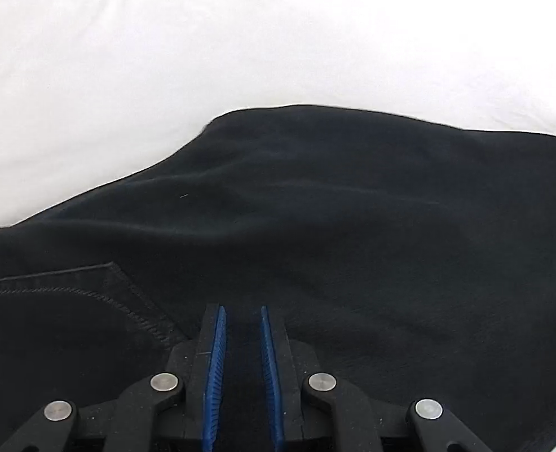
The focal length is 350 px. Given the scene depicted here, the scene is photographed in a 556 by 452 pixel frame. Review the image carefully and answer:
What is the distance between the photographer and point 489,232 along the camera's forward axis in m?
0.15

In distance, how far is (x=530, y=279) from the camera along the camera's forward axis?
14.8 cm

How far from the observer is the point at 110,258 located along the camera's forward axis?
14.1 centimetres

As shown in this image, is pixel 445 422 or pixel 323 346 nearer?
pixel 445 422

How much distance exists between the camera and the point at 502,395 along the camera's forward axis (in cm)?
13.2

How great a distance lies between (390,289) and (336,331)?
3.2cm

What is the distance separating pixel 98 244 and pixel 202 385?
9.4 centimetres

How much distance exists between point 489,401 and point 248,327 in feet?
0.41

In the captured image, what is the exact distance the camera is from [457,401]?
0.439 ft

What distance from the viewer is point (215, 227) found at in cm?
14.7

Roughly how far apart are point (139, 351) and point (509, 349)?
0.17 metres

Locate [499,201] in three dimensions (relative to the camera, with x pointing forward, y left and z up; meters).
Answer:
(0.157, -0.118, 0.013)

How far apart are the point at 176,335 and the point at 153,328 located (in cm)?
1.1

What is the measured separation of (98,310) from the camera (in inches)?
5.29

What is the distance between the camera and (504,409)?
0.422 ft

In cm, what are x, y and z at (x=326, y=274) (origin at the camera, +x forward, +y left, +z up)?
(14.7, -2.1, -2.1)

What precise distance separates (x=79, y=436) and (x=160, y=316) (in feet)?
0.26

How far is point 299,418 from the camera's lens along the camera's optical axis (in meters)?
0.07

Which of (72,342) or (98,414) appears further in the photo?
(72,342)

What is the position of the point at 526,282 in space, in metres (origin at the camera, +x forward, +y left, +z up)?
(0.148, -0.133, -0.029)

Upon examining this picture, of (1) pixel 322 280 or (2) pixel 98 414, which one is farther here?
(1) pixel 322 280
